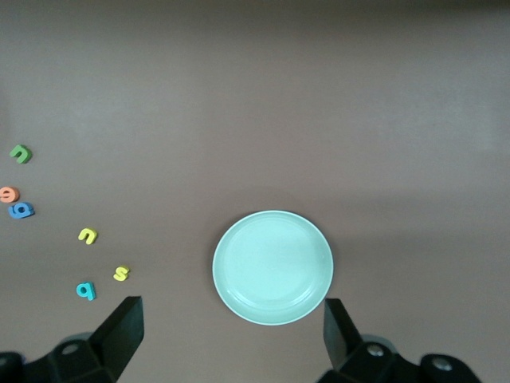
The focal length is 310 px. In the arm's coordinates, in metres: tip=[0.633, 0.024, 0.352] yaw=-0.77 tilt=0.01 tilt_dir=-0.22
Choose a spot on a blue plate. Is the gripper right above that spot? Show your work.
Blue plate: pixel (273, 258)
Going straight down, the gripper lands at: (246, 205)
Error right in the picture ≈ 0.045 m
Error up in the picture ≈ -0.093 m
Picture right, in the arm's axes = (cos(yaw), sin(yaw)) = (cos(-0.77), sin(-0.77)) = (0.718, -0.696)
Picture up, in the arm's axes = (-sin(yaw), cos(yaw)) = (0.696, 0.718)
Move = error right * picture right + error up * picture up = 0.045 * (0.718, -0.696) + (-0.093) * (0.696, 0.718) = (-0.032, -0.098) m
Goal = tip + move = (0.633, 0.024) + (-0.032, -0.098) = (0.601, -0.074) m
Distance to move = sqrt((-0.032)^2 + (-0.098)^2) = 0.103 m
Lined up (within 0.02 m)? 0.103 >= 0.02, so no
